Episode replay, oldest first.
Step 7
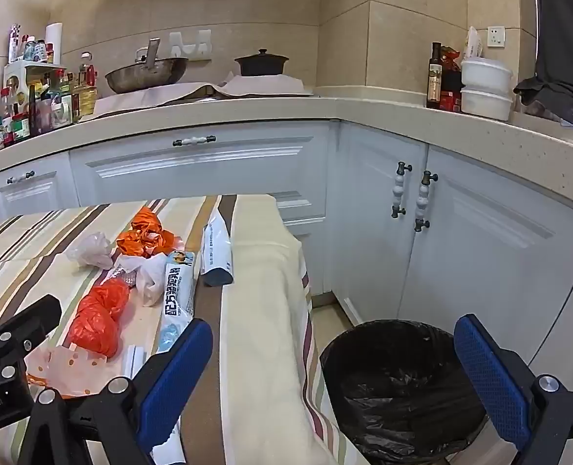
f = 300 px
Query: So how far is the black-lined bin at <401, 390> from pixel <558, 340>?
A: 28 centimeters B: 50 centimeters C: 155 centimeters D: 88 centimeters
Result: A
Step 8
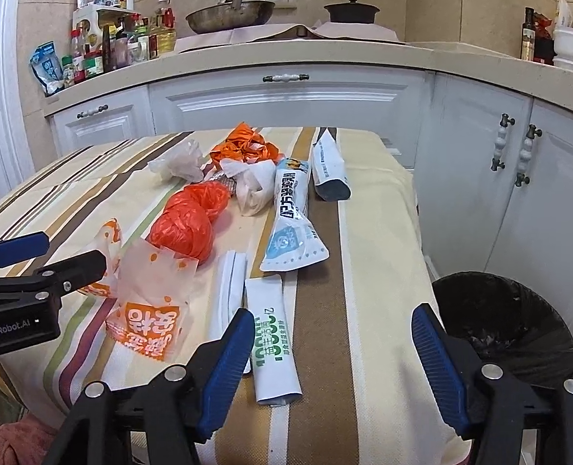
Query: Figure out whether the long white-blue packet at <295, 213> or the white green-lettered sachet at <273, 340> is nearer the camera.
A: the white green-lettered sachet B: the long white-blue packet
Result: A
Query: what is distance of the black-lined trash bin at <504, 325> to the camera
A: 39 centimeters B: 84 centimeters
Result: A
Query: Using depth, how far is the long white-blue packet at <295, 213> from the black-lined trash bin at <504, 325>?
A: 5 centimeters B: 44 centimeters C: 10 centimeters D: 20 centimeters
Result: B
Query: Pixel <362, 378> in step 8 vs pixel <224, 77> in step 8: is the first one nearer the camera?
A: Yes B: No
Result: A
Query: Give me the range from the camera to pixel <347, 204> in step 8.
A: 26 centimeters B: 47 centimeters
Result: A
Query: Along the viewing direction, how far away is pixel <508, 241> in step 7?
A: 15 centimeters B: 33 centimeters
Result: B
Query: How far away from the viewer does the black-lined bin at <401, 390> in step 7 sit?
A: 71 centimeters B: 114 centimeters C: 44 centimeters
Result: C
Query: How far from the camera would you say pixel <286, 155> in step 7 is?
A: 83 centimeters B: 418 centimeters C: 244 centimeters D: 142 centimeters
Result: A
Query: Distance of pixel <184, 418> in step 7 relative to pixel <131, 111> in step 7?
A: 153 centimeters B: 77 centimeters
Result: B
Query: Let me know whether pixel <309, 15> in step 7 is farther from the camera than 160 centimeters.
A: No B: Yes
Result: A
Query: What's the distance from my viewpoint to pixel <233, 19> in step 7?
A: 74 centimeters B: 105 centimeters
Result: B
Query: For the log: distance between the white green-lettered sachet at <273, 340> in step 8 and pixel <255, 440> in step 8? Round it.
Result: 5 centimeters
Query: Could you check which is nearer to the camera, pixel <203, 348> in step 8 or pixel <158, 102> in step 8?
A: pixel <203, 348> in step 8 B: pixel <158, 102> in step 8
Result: A
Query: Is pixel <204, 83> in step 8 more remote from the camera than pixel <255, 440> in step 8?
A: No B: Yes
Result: B
